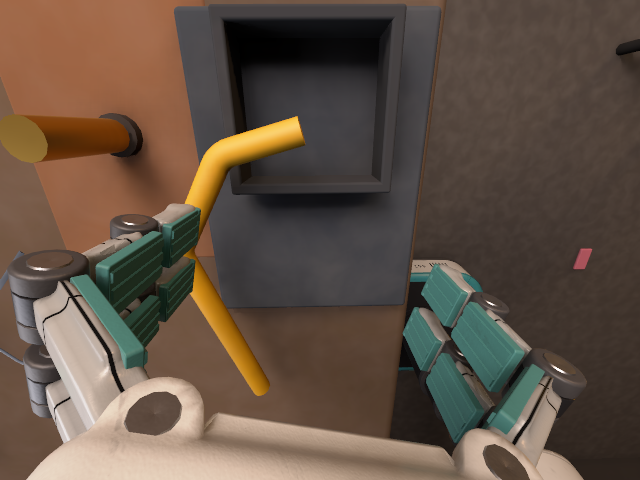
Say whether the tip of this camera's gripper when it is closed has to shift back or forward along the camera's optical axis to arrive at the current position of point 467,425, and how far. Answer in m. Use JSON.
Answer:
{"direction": "back", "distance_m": 0.046}

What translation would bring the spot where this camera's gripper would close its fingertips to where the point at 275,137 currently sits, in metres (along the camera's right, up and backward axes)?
(-0.020, 0.075, -0.003)

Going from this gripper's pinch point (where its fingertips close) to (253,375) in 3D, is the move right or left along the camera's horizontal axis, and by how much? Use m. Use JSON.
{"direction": "left", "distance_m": 0.052}

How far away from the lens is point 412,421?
1577mm

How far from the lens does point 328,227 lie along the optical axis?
24.0 centimetres

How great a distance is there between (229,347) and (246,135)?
0.522 feet

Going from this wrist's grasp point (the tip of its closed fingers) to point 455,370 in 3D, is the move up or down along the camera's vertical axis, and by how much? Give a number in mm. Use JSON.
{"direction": "down", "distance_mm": 35}

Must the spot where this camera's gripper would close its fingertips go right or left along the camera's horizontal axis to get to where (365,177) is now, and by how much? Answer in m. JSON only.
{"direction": "right", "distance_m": 0.039}

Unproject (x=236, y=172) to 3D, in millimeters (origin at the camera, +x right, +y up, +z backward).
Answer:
(-57, 46, -187)

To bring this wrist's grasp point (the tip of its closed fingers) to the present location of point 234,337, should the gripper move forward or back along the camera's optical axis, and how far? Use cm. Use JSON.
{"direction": "forward", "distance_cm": 6.8}

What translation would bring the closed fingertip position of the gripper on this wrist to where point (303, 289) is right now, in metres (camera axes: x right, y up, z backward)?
(-0.011, -0.028, -0.115)

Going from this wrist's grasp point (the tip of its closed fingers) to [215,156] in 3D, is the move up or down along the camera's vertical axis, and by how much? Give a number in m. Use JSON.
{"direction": "up", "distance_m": 0.066}

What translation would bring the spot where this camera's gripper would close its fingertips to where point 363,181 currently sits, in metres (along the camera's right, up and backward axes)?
(0.035, 0.061, -0.048)

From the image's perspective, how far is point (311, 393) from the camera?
1.089 ft

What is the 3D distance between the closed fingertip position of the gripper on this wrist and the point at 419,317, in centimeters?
6.2

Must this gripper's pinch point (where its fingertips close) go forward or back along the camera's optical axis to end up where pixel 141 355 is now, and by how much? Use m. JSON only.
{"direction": "back", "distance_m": 0.092}

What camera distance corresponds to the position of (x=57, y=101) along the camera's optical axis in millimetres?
210

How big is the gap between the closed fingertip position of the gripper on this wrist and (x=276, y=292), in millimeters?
126
